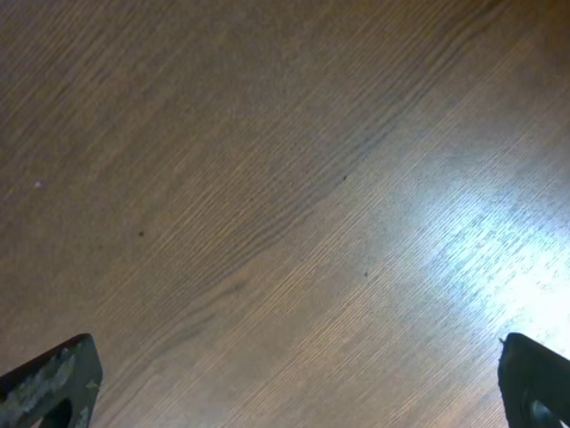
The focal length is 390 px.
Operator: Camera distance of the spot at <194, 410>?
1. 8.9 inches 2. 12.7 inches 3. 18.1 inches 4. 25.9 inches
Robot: 2
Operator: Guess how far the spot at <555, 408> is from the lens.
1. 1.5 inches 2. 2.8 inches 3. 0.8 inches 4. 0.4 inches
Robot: 2
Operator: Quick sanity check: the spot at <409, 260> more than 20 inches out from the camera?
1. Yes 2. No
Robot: 2
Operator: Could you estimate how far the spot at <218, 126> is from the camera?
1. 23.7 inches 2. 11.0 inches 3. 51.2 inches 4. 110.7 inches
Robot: 2
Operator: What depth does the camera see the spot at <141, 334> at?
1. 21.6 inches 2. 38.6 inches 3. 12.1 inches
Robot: 3
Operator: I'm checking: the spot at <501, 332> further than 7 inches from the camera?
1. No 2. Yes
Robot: 2
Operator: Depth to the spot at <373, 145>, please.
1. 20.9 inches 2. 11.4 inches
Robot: 2
